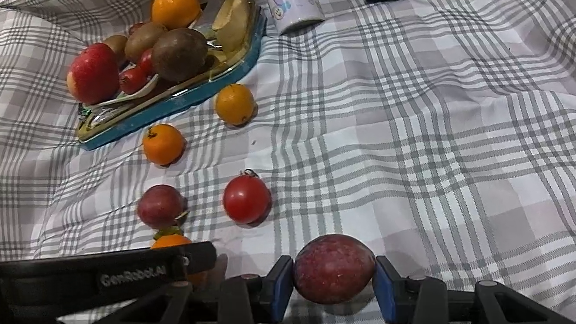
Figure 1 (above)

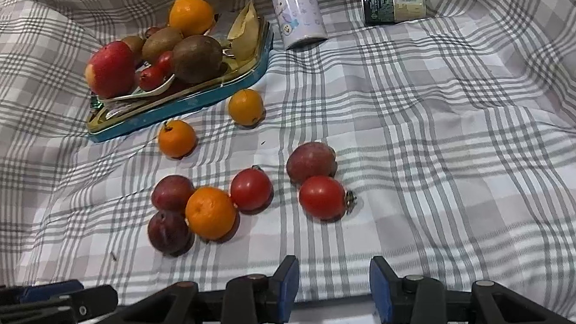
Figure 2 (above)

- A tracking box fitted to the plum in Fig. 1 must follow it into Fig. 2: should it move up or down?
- up
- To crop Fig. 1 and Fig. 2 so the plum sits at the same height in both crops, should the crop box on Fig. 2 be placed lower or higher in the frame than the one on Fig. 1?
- higher
